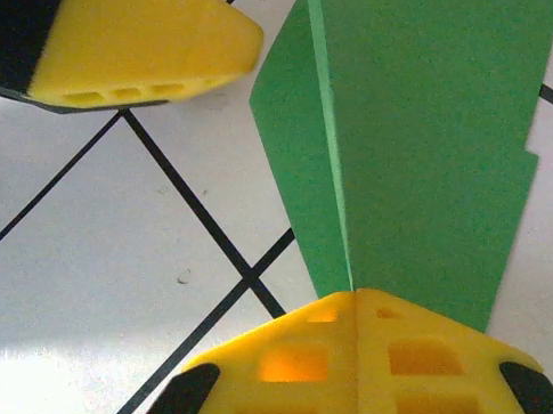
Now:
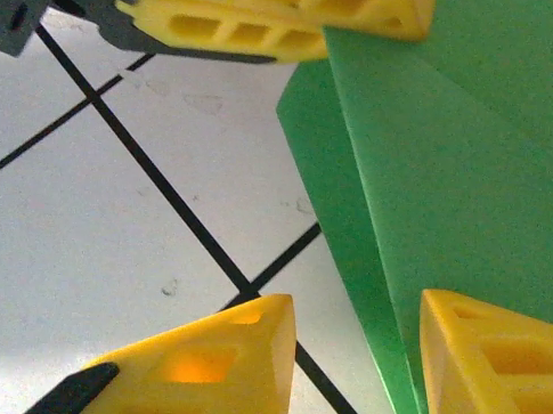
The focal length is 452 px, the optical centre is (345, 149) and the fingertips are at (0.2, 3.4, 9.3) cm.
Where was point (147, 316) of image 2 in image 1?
[167, 304]
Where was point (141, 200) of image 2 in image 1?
[161, 198]
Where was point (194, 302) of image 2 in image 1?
[204, 289]
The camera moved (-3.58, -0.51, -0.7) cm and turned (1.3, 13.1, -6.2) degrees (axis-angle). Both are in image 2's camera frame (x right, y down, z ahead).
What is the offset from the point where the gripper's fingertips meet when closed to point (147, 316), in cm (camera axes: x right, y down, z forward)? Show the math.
Match in image 1: (167, 304)
Lens distortion: small
Corrected for the turn = (167, 304) rotated by (-1.3, -13.1, 6.2) degrees = (11, 308)
Shift in x = 11 - 147 = -136 px
Pixels from centre = 11 - 345 = -334 px
Depth = (focal length * move right - pixels from centre * move ahead) / shift = (452 * (-3.58) - (-334) * (-0.7)) / (-136) = (-1618.16 - 233.8) / (-136) = -1851.96 / (-136) = 13.6 cm
Right of the camera = (x - centre x) * depth / focal length = (147 - 345) * 13.6 / 452 = -6.0 cm
Down from the camera = (y - centre y) * depth / focal length = (316 - 149) * 13.6 / 452 = 5.0 cm
Offset = (right, down, depth) - fingertips = (-6.0, 5.0, 13.6) - (0.2, 3.4, 9.3) = (-6.2, 1.6, 4.3) cm
Would closing now pinch that exact spot? no
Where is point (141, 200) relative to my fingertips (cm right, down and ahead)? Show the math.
Match in image 1: (161, 198)
Lens distortion: small
Corrected for the turn = (161, 198) rotated by (-1.3, -13.1, 6.2) degrees = (19, 187)
Shift in x = 19 - 141 = -122 px
Pixels from centre = 19 - 345 = -326 px
Depth = (focal length * move right - pixels from centre * move ahead) / shift = (452 * (-3.58) - (-326) * (-0.7)) / (-122) = (-1618.16 - 228.2) / (-122) = -1846.36 / (-122) = 15.1 cm
Right of the camera = (x - centre x) * depth / focal length = (141 - 345) * 15.1 / 452 = -6.8 cm
Down from the camera = (y - centre y) * depth / focal length = (200 - 149) * 15.1 / 452 = 1.7 cm
Offset = (right, down, depth) - fingertips = (-6.8, 1.7, 15.1) - (0.2, 3.4, 9.3) = (-7.0, -1.7, 5.8) cm
Would closing now pinch that exact spot? no
